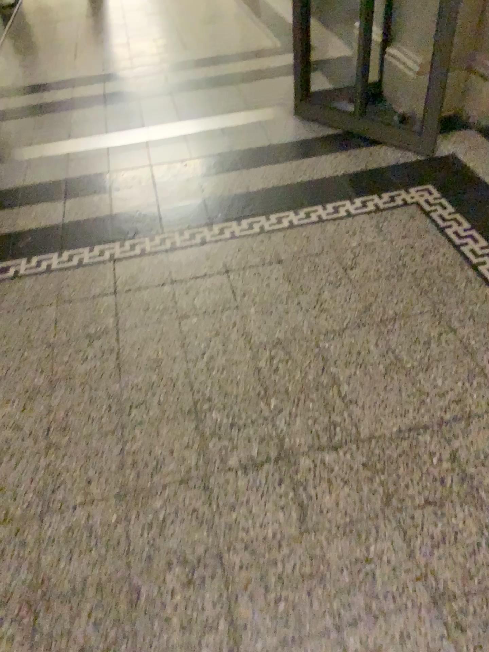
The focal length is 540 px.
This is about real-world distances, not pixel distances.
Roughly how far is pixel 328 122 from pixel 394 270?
1254 mm

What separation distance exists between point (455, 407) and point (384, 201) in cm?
106

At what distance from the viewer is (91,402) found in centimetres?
154

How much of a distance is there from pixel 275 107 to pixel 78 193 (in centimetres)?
125

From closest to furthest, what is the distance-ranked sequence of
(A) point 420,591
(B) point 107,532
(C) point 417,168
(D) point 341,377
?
1. (A) point 420,591
2. (B) point 107,532
3. (D) point 341,377
4. (C) point 417,168

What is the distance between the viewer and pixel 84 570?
119cm

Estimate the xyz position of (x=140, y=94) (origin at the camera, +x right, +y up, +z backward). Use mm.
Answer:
(-640, 1393, -3352)

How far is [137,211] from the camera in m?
2.30

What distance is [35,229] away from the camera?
2268mm

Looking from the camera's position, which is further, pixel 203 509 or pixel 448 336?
pixel 448 336

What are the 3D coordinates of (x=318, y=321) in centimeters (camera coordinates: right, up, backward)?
(24, -1, -171)

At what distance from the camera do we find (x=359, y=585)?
1.12 meters

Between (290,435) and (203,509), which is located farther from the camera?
(290,435)

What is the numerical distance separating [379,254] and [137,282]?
2.86 feet

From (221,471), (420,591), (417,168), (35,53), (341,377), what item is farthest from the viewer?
(35,53)

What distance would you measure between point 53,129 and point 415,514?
2776 millimetres

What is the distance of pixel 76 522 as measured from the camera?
1271 millimetres

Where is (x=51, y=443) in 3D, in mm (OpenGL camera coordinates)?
(-514, -331, -1444)

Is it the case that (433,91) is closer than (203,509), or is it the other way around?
(203,509)

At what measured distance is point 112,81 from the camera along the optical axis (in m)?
3.56

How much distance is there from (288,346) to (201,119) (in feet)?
5.98

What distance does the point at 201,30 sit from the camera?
418cm

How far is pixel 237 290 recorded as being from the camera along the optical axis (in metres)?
1.85
